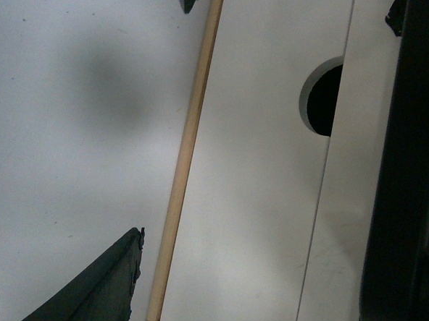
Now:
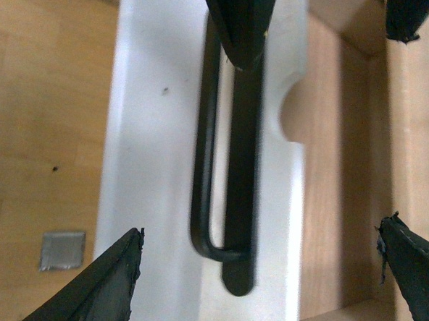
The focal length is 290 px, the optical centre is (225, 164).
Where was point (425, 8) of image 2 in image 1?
moved
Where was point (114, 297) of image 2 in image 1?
on the gripper
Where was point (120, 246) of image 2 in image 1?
on the gripper
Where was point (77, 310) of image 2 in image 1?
on the gripper
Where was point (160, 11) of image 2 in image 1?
out of view
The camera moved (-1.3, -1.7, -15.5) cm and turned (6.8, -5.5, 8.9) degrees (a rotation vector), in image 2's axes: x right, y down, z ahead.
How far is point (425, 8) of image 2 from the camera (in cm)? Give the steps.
Same point in image 1: it moved, so can't triangulate
Depth ≈ 9.4 cm
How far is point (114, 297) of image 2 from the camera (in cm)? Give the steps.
Same point in image 1: it moves with the camera, so can't triangulate
Depth ≈ 8.0 cm
